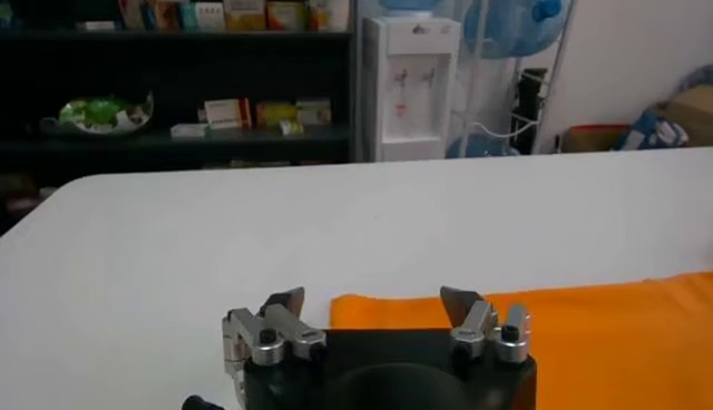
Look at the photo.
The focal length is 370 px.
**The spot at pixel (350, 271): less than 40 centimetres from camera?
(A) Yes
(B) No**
A

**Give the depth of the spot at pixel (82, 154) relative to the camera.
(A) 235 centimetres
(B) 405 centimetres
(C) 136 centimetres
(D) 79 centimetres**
C

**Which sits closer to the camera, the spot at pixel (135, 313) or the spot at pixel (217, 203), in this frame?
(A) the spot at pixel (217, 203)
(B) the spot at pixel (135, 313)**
B

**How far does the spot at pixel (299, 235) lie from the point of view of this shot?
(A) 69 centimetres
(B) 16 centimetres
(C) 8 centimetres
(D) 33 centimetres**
D

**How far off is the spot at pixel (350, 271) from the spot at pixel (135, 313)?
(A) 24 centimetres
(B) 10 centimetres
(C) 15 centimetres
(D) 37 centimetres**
C

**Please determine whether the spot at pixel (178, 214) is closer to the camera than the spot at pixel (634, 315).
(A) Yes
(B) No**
B

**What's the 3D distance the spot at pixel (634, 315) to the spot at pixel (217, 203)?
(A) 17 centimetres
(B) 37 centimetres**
B

